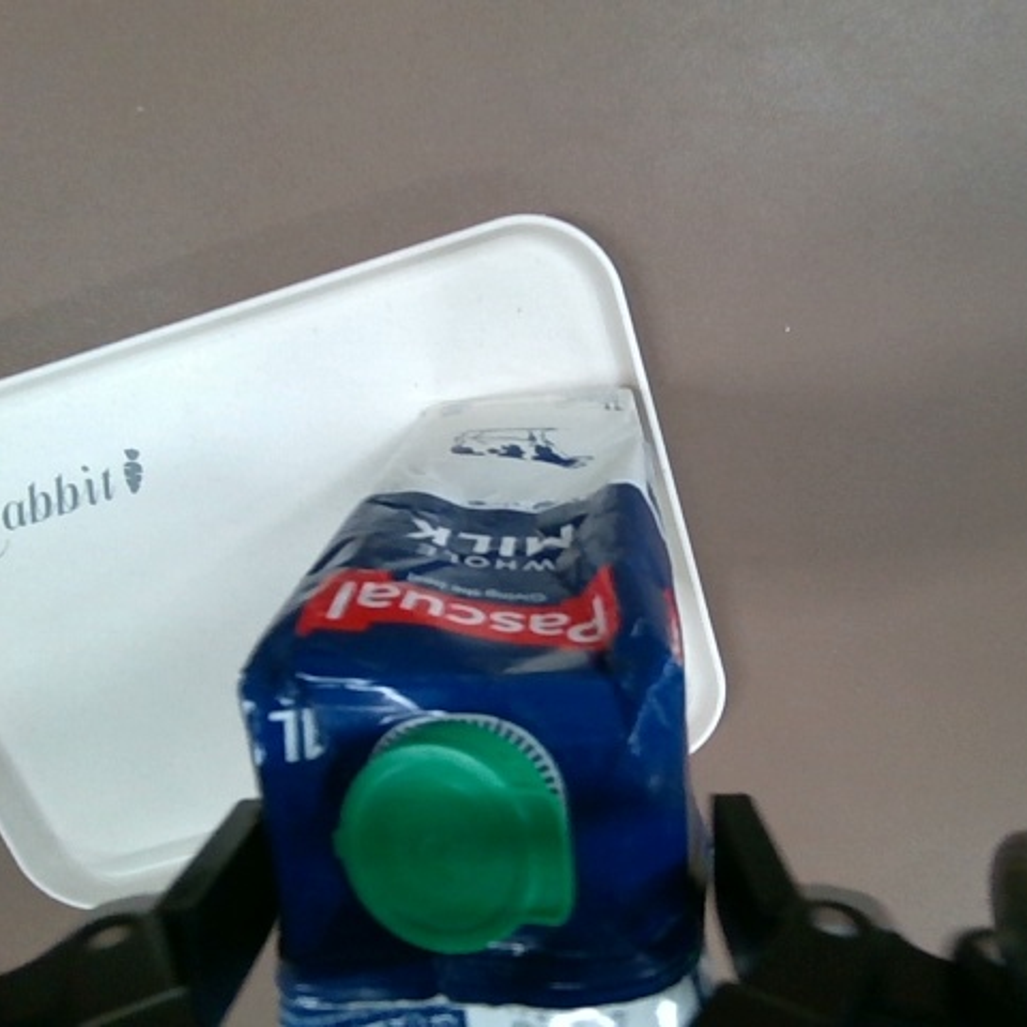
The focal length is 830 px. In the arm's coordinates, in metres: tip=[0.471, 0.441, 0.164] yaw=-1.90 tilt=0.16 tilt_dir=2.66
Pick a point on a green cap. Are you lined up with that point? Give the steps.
Green cap: at (450, 835)
Going straight down, the gripper lands at: (496, 818)
Error right in the image ≈ -0.003 m
Error up in the image ≈ 0.025 m, ignoring height (the point only appears below the landing spot because of the viewpoint)
Image right, in the arm's axes = (cos(yaw), sin(yaw)) = (cos(-1.90), sin(-1.90)) = (-0.323, -0.946)
Image up, in the arm's axes = (-sin(yaw), cos(yaw)) = (0.946, -0.323)
Move = error right · image right + error up · image up = -0.003 · (-0.323, -0.946) + 0.025 · (0.946, -0.323) = (0.025, -0.005) m
Goal = tip + move = (0.471, 0.441) + (0.025, -0.005) = (0.496, 0.436) m
Distance to move = √(0.025² + (-0.005)²) = 0.025 m
Lined up (within 0.02 m)? 0.025 ≥ 0.02, so no
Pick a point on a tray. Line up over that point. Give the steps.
Tray: at (118, 642)
Going straight down, the gripper lands at: (496, 818)
Error right in the image ≈ -0.163 m
Error up in the image ≈ -0.033 m, ignoring height (the point only appears above the landing spot because of the viewpoint)
Image right, in the arm's axes = (cos(yaw), sin(yaw)) = (cos(-1.90), sin(-1.90)) = (-0.323, -0.946)
Image up, in the arm's axes = (-sin(yaw), cos(yaw)) = (0.946, -0.323)
Move = error right · image right + error up · image up = -0.163 · (-0.323, -0.946) + (-0.033) · (0.946, -0.323) = (0.021, 0.165) m
Goal = tip + move = (0.471, 0.441) + (0.021, 0.165) = (0.492, 0.606) m
Distance to move = √(0.021² + 0.165²) = 0.166 m
Lined up already (within 0.02 m)? 0.166 ≥ 0.02, so no
